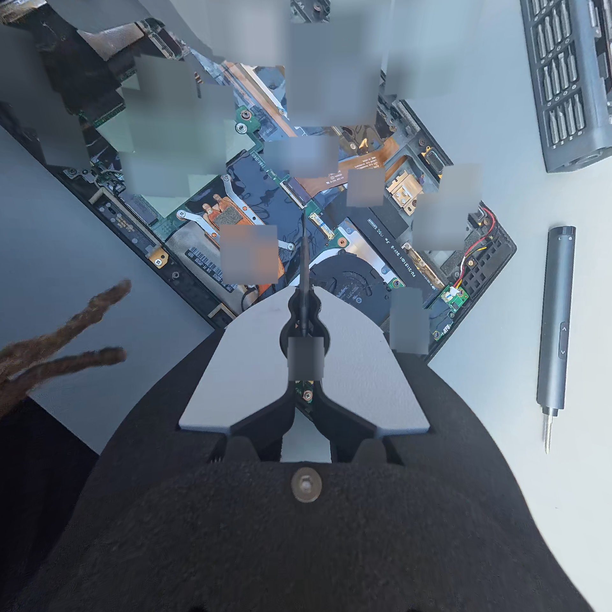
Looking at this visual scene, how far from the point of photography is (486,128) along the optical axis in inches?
8.59

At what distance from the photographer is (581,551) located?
9.00 inches

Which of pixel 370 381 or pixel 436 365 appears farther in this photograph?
pixel 436 365

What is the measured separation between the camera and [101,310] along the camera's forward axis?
6.00 inches

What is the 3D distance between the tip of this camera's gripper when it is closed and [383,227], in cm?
8.5

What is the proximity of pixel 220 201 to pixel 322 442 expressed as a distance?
0.570 ft

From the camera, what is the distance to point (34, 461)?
5.92 inches

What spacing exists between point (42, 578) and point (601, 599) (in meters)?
0.425

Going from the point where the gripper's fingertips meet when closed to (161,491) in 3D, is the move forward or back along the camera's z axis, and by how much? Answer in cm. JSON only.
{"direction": "back", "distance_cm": 9.6}

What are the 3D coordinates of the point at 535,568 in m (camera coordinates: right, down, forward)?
(0.039, 0.044, 0.043)

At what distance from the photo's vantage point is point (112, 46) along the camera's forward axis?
147mm

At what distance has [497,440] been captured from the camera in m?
0.212

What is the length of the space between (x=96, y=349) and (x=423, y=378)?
17.5 centimetres

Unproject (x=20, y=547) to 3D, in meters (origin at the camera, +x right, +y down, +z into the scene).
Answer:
(-0.168, 0.142, 0.151)

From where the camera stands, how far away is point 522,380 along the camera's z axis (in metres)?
0.220

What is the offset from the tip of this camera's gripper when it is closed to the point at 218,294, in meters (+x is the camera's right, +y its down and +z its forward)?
(-0.053, 0.001, 0.013)

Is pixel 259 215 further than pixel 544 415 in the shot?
No

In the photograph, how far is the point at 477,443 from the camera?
6.1cm

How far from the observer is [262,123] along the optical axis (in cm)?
16.7

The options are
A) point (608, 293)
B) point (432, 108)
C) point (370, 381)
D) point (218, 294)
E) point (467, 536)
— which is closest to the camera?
point (467, 536)

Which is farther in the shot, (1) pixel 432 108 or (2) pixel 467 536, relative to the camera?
(1) pixel 432 108

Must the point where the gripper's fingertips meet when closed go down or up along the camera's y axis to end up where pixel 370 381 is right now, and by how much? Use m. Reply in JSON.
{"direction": "down", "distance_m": 0.031}

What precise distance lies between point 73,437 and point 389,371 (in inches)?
7.67

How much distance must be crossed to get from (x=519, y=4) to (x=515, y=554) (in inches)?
15.52

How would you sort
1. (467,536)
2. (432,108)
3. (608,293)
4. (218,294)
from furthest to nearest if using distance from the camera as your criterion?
1. (608,293)
2. (432,108)
3. (218,294)
4. (467,536)

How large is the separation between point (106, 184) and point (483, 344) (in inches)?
11.25

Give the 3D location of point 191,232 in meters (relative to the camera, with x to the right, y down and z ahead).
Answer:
(-0.069, -0.044, 0.154)
